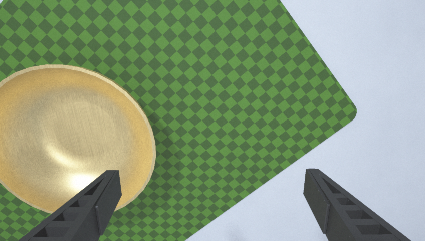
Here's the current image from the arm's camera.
Question: So how far away from us is the spot at pixel (136, 18) in this picture? Round it. Tell me briefly.
Answer: 29 cm or so.

Question: Is the gap between the camera and the bowl at (70, 135) smaller than 60 cm? Reply YES or NO.
Answer: YES

Question: How far from the camera would you say the spot at pixel (202, 65) is? Round it. Answer in a sentence.
Answer: Its depth is about 31 cm.

Question: In three-dimensional space, how far apart are the bowl at (70, 135) and the spot at pixel (136, 18)? Round it. Tell me briefly.
Answer: Estimated: 14 cm.

Question: How far from the camera would you say the spot at pixel (266, 2) is? Round it. Tell me briefly.
Answer: Approximately 29 cm.

Question: How far into the scene is the spot at pixel (314, 4), counting from the camera? Round it. Tell me briefly.
Answer: Roughly 30 cm.

